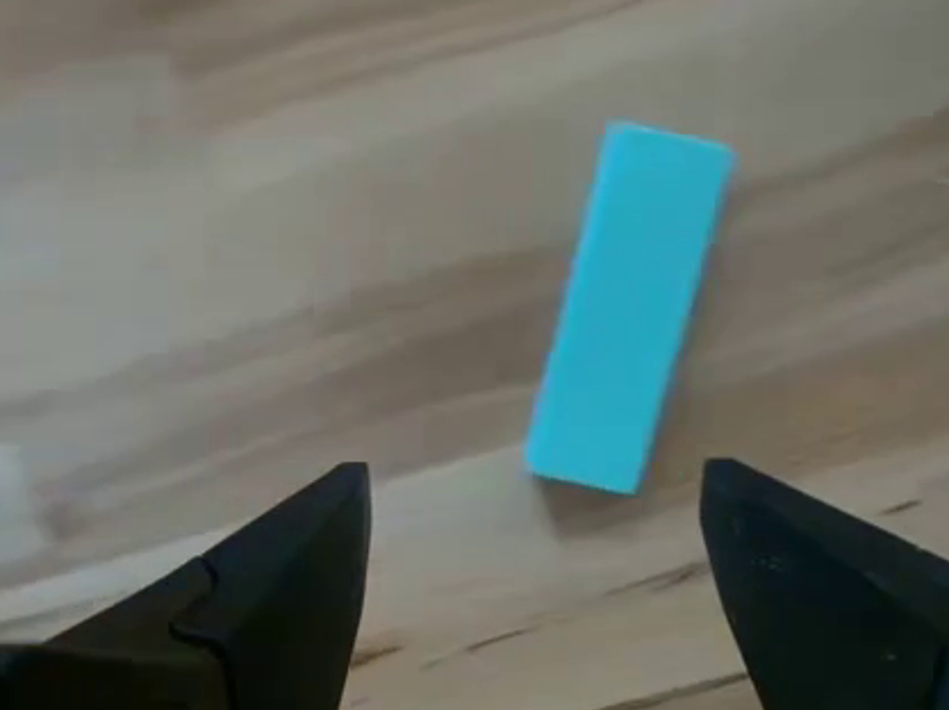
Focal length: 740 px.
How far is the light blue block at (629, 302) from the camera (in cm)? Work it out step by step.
Actual size ≈ 9.1 cm
Edges: (582, 484), (672, 136)
Apparent size = sqrt((672 - 582)^2 + (484 - 136)^2) = 359 px
Distance from the camera = focal length * actual size / apparent size = 740 * 9.1 / 359 = 18.8 cm
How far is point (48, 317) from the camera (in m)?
0.212
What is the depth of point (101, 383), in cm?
21.5
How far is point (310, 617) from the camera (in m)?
0.079
